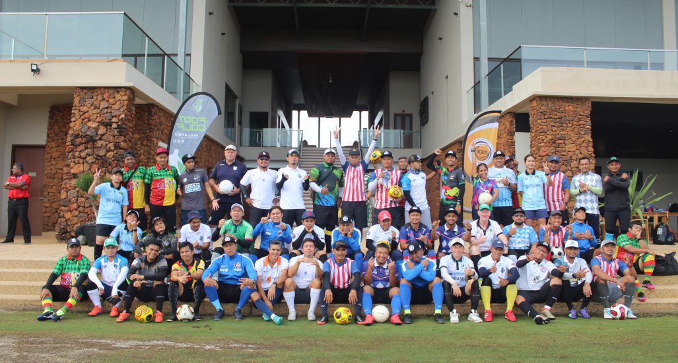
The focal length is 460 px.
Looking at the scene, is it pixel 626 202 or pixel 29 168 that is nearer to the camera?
pixel 626 202

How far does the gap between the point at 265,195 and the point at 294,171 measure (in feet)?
1.85

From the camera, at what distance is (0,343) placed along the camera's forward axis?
4.30m

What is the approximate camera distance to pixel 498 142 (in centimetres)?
1181

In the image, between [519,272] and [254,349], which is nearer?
[254,349]

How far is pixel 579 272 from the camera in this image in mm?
5754

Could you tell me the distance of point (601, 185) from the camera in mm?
7598

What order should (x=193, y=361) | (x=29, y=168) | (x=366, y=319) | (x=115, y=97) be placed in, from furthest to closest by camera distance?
1. (x=29, y=168)
2. (x=115, y=97)
3. (x=366, y=319)
4. (x=193, y=361)

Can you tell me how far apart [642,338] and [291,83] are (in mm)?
24822

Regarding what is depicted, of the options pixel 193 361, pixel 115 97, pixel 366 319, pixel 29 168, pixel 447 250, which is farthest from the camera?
pixel 29 168

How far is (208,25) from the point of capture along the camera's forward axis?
15.8 meters

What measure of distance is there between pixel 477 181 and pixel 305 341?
168 inches

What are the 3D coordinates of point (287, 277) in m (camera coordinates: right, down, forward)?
(-0.64, 1.19, 5.71)

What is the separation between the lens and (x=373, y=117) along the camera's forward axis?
3155 centimetres

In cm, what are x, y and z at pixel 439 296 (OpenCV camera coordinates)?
(121, 139, 555)

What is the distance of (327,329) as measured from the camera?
16.7 feet

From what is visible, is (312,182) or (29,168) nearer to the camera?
(312,182)

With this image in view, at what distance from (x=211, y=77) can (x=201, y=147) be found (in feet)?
9.14

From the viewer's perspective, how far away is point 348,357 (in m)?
3.99

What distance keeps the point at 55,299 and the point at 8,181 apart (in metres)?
5.46

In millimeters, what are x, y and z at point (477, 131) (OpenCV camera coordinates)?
(3024, -1102, 10055)

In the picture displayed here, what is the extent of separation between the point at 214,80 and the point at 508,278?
13707mm

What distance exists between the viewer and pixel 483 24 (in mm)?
15109
